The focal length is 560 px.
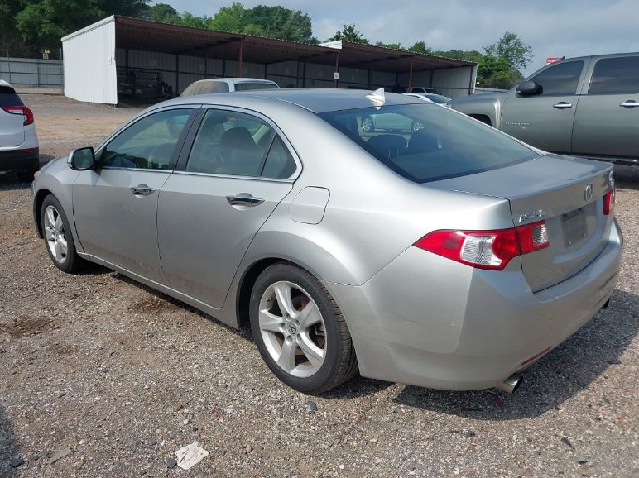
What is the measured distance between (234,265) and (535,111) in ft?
23.5

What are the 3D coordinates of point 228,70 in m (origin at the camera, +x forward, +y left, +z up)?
(41.87, 6.88, 12.66)

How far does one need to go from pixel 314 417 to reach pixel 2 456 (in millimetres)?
1485

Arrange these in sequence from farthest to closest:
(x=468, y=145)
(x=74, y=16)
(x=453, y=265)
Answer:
(x=74, y=16)
(x=468, y=145)
(x=453, y=265)

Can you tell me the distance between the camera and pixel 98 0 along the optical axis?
51.5m

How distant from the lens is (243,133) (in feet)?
11.2

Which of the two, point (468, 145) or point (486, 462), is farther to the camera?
point (468, 145)

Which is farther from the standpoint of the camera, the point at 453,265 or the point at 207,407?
the point at 207,407

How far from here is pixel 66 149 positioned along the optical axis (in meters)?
12.7

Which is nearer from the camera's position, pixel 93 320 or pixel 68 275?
pixel 93 320

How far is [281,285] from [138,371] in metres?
1.09

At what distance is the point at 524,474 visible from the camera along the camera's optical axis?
2465 millimetres

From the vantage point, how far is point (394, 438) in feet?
8.93

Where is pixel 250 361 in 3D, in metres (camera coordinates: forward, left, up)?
(3.45, 0.43, -0.76)

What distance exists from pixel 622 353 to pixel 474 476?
163 cm

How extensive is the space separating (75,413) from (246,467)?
1.04 m

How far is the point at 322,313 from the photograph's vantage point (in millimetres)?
2801

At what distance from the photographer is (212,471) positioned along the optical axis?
251 centimetres

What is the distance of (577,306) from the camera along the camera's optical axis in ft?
9.10

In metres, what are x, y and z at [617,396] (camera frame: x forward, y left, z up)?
(3.03, -1.60, -0.85)

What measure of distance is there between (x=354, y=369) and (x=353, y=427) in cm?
28

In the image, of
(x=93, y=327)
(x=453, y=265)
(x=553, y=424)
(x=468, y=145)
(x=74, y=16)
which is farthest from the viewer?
(x=74, y=16)

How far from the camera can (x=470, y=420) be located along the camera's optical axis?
286 centimetres
